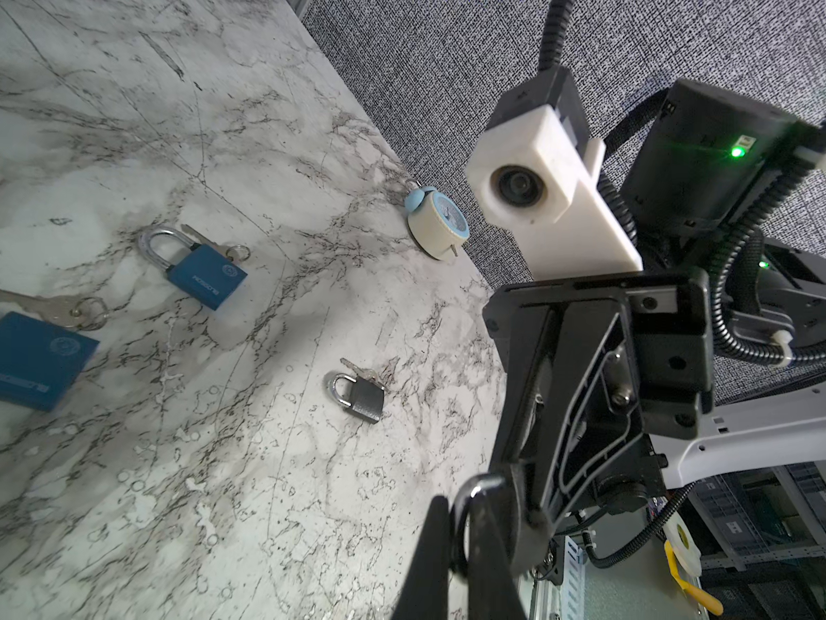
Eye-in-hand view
Filling the blank in 'the small grey padlock at x=366, y=397 is to the ___ of the large blue padlock at x=205, y=274', which word makes it false, left or right?
left
Does the small grey padlock at x=366, y=397 fall short of being as close to the camera as the key at x=67, y=311?
yes
Suppose the large blue padlock at x=205, y=274 gets bumped leftward in the photo. Does that move it toward the centre?
no
To make the key at x=67, y=311's bounding box enclose the small grey padlock at x=366, y=397 as well, do you extend it on the left or right side?
right
Taking the top-left corner as the origin, which would have the minimum y pixel coordinate, the small grey padlock at x=366, y=397 or the large blue padlock at x=205, y=274?
the large blue padlock
Sliding a ruler held flat across the picture from its top edge downward, which of the large blue padlock at x=205, y=274 or the small grey padlock at x=366, y=397 does the ruler reach first?
the large blue padlock
